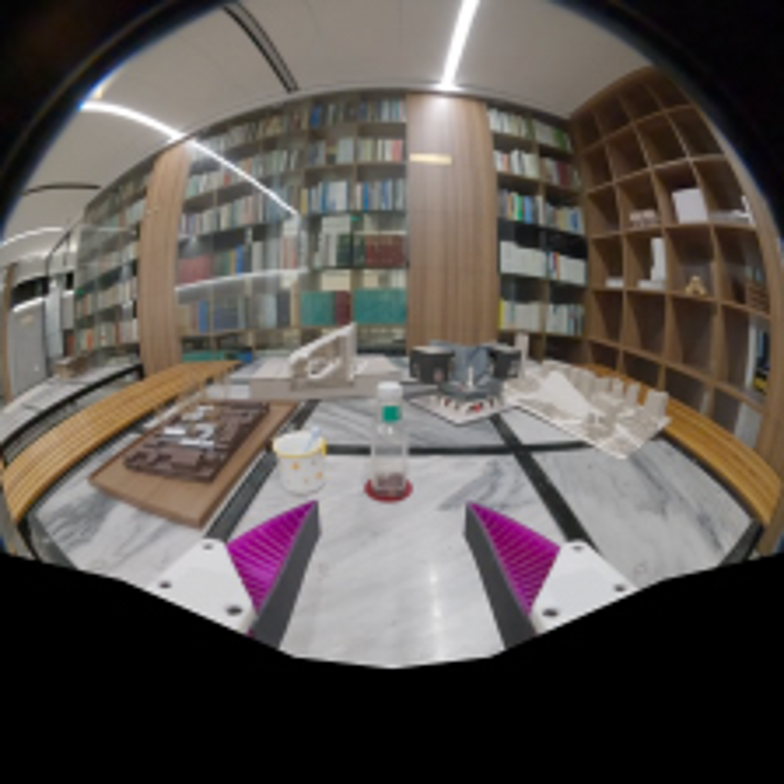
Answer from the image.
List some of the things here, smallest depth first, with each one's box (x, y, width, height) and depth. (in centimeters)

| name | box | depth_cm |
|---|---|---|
| clear plastic bottle | [371, 382, 39, 118] | 49.4 |
| white mug | [273, 430, 53, 64] | 52.0 |
| brown architectural model | [122, 402, 148, 81] | 59.6 |
| white architectural model | [504, 360, 164, 98] | 74.5 |
| white architectural model | [410, 368, 98, 56] | 93.7 |
| white architectural model | [248, 322, 154, 77] | 107.8 |
| wooden bookshelf | [486, 102, 126, 258] | 212.2 |
| wooden bookshelf | [175, 91, 235, 263] | 225.2 |
| book | [332, 290, 18, 36] | 241.3 |

